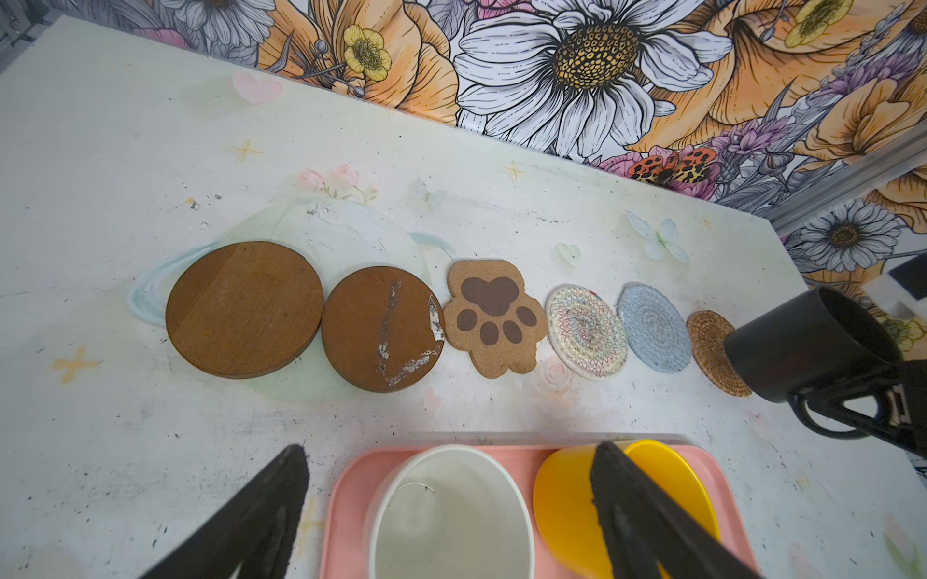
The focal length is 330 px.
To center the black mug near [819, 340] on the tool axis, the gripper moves 0.350 meters right and 0.099 meters down.
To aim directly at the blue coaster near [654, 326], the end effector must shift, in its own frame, down.
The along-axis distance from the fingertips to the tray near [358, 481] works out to 0.090 meters.
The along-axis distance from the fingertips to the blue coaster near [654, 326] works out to 0.273 meters.
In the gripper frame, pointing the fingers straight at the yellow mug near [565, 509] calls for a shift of 0.080 meters right and 0.145 meters down.
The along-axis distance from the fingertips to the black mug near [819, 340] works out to 0.184 meters.
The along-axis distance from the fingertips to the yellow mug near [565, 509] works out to 0.071 meters.
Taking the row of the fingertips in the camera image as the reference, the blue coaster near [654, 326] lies above it.
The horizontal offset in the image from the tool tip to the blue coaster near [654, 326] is 0.258 meters right.
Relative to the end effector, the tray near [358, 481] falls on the left.
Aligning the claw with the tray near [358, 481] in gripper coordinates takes 0.066 meters left and 0.142 meters down.
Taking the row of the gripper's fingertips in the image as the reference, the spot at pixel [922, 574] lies below it.
